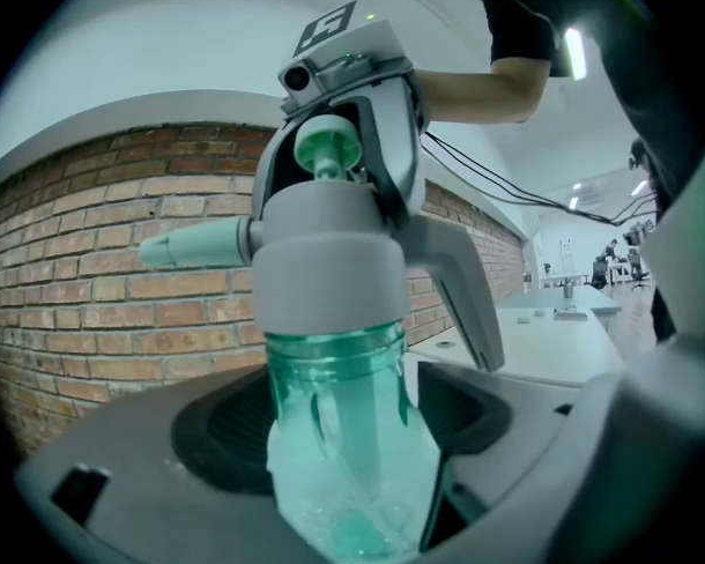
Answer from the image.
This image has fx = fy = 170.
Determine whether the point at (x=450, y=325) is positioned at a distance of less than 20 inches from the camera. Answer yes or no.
no
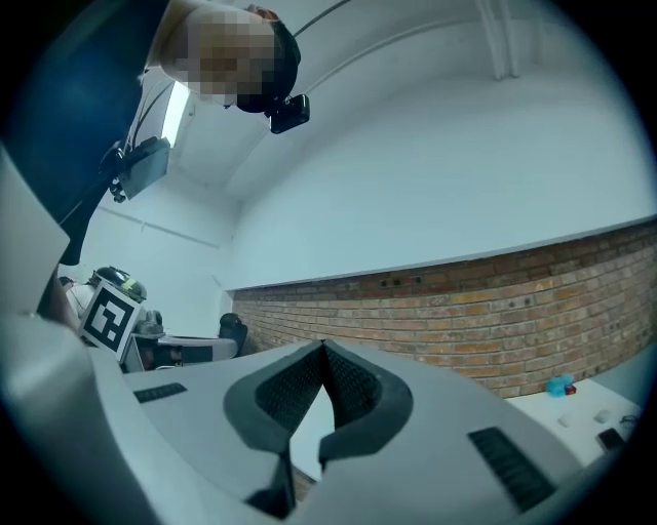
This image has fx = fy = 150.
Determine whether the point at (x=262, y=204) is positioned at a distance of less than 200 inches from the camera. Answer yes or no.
yes
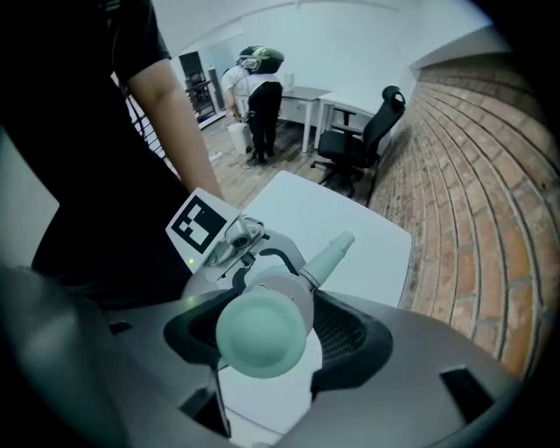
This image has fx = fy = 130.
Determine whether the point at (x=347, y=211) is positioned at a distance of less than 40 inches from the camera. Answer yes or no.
yes
